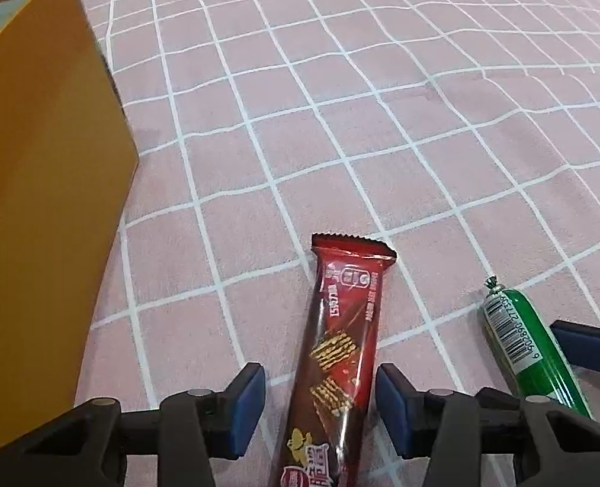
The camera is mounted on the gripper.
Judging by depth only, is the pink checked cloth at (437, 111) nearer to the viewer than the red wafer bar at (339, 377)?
no

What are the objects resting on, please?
A pink cloth with white grid lines

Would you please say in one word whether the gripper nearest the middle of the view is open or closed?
Open

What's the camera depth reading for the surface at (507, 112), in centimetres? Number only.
23

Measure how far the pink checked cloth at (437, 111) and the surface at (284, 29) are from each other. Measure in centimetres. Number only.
12

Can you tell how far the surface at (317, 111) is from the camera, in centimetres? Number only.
23

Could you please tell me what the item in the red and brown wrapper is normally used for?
It is a packaged snack that is normally eaten.

